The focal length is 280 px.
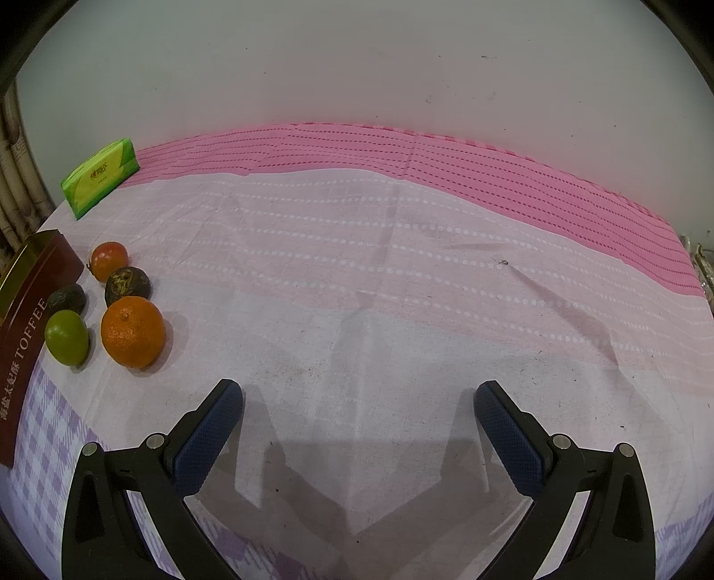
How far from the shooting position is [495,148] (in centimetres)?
27.3

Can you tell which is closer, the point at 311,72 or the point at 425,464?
the point at 425,464

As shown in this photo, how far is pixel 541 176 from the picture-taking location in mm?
240

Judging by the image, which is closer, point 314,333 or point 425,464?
point 425,464

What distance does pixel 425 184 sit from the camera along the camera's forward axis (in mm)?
211

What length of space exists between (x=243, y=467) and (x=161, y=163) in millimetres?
406

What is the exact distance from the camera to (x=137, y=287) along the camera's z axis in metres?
0.131

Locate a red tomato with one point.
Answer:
(110, 260)

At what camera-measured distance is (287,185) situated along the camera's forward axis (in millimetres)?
209

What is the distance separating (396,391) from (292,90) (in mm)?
367

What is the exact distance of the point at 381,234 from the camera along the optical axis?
0.558 ft

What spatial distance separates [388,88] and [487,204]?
0.197m

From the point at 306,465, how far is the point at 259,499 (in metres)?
0.026

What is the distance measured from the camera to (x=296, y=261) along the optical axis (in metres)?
0.159

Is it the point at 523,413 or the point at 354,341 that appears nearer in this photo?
the point at 523,413

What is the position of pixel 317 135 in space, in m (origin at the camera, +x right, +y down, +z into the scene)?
(-0.048, -0.194, 0.278)

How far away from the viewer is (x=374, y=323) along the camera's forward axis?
13.3cm

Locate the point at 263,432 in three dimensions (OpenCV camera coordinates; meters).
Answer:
(-0.040, 0.055, 0.103)
